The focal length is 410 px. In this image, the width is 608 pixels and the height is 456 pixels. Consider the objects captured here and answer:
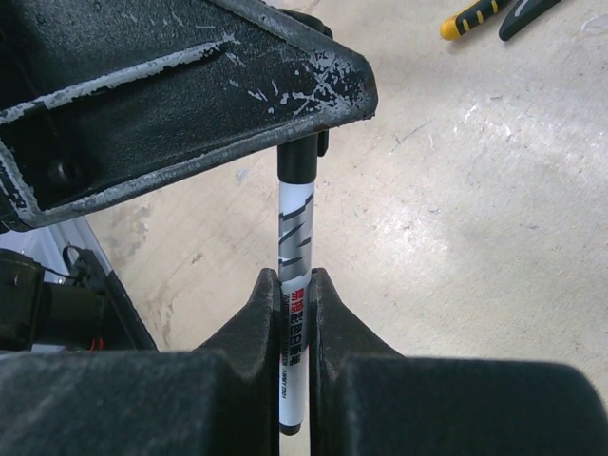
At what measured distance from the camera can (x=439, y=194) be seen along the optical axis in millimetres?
257

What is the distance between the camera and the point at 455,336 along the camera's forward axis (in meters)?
0.229

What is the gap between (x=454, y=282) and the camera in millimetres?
237

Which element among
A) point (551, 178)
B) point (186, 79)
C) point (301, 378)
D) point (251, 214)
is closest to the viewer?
point (186, 79)

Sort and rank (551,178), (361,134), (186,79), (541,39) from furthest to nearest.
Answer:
(361,134) → (541,39) → (551,178) → (186,79)

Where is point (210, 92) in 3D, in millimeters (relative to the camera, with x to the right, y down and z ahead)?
(-21, -30, 92)

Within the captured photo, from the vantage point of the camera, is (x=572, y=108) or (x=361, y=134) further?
(x=361, y=134)

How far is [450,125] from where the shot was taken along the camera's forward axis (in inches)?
10.43

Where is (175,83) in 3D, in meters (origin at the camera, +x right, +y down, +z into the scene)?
(-0.028, -0.032, 0.091)

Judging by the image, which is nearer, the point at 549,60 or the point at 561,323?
the point at 561,323

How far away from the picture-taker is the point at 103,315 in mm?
432

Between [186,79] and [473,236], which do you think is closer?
[186,79]

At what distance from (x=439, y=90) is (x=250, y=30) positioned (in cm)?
22.0

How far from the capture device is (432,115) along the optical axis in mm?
275

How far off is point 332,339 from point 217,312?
0.279 m

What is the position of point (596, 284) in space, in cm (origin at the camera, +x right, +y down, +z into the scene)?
(14.0, 2.7, 19.7)

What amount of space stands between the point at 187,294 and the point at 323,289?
288 mm

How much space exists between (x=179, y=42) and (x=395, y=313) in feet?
0.679

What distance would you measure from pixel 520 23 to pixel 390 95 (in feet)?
0.291

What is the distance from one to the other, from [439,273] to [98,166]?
20.1 cm

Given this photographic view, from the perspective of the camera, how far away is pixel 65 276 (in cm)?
49.4

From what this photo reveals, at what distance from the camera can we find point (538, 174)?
0.740ft

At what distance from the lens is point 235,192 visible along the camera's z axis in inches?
14.77
